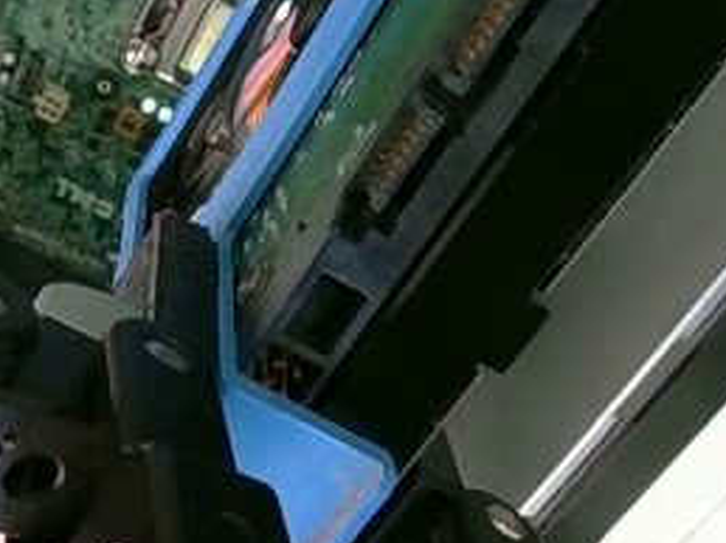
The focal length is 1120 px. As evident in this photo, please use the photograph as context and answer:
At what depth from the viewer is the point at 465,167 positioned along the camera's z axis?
0.431ft

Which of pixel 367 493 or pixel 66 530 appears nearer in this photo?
pixel 66 530

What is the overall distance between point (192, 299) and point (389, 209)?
2.5cm

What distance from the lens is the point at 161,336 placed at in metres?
0.117

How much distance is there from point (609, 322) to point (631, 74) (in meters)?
0.284

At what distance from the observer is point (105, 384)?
107mm

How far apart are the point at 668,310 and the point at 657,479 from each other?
53mm

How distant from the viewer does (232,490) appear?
0.304ft

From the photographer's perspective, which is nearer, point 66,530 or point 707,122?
point 66,530

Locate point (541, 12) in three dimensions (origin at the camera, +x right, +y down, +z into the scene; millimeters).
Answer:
(18, -27, 126)

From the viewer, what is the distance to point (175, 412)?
0.105 m

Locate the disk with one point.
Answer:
[429, 88]

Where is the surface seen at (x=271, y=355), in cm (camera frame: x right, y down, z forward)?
(-1.1, 1.1, 13.9)

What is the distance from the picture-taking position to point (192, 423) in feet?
0.343

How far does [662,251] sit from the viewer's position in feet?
1.311

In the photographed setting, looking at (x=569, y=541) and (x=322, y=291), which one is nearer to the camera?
(x=322, y=291)

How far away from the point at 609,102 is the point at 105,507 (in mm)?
71

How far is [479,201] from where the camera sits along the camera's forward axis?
133mm
